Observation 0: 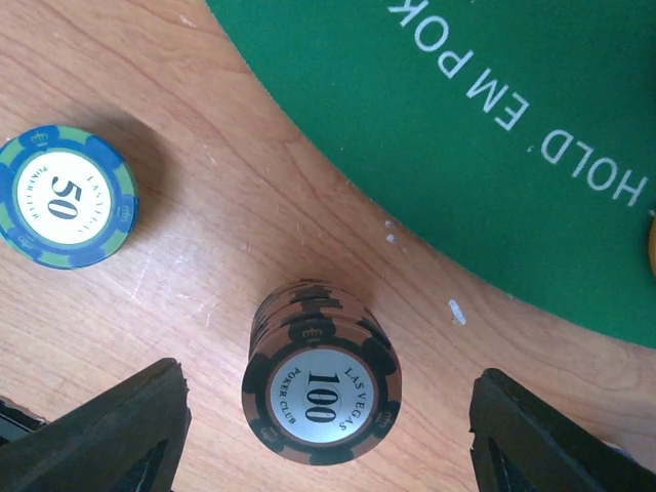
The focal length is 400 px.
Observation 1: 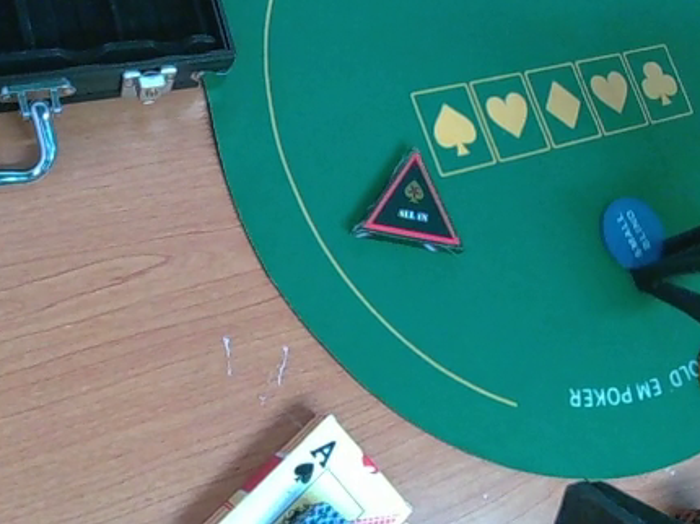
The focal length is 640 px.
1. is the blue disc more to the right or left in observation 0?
Left
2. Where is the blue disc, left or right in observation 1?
Right
